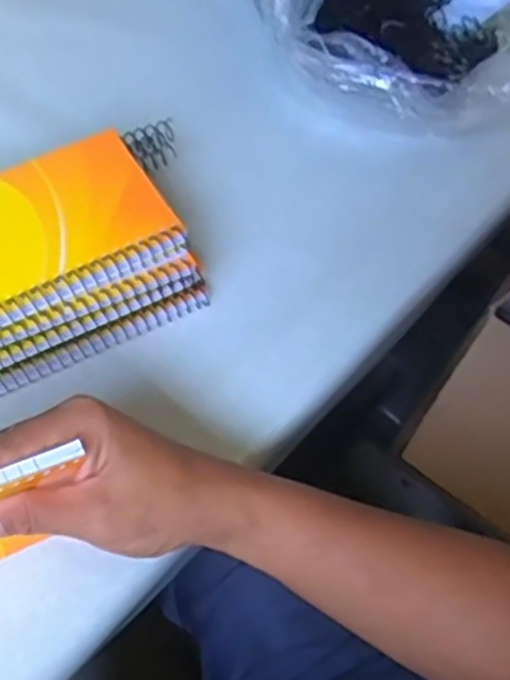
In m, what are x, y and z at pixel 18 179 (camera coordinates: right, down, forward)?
(-0.121, -0.081, 0.386)

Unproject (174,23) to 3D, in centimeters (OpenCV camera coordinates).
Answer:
(-5.6, -21.1, 53.2)

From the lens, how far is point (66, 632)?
0.329 meters

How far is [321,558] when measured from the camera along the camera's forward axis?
1.086 ft

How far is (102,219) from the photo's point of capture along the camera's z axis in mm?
379

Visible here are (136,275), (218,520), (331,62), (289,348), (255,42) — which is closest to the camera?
(218,520)

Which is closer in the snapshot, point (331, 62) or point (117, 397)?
point (117, 397)

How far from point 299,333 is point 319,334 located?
0.011 m

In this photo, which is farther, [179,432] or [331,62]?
[331,62]

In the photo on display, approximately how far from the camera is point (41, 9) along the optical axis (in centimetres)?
53.0

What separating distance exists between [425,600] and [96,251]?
218mm

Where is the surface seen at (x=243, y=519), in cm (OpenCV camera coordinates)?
(-0.5, 7.8, 32.6)

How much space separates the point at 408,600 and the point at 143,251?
7.92 inches

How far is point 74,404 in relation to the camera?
0.306 metres

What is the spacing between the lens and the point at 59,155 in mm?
397

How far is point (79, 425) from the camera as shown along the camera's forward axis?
30.1 centimetres

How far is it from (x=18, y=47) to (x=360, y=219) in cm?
25.2

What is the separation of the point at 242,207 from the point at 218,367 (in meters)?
0.109

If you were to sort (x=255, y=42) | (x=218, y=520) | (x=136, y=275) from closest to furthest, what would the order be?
(x=218, y=520), (x=136, y=275), (x=255, y=42)

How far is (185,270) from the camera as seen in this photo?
1.274 ft

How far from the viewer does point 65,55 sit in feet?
1.684

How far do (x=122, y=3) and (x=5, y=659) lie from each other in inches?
17.03

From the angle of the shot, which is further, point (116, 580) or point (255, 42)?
point (255, 42)
